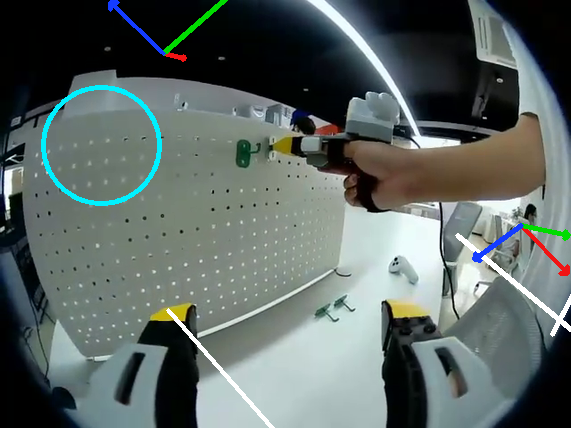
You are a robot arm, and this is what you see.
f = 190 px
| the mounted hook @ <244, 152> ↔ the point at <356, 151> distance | 16.9 cm. |
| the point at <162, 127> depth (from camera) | 18.4 cm. |
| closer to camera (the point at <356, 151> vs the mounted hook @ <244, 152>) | The point at <356, 151>. |
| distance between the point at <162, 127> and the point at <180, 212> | 12.0 cm. |
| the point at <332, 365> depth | 23.3 cm. |
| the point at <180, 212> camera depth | 22.9 cm. |
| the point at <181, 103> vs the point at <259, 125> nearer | The point at <259, 125>. |
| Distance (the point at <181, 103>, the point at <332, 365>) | 252.7 cm. |
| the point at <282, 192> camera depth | 35.6 cm. |
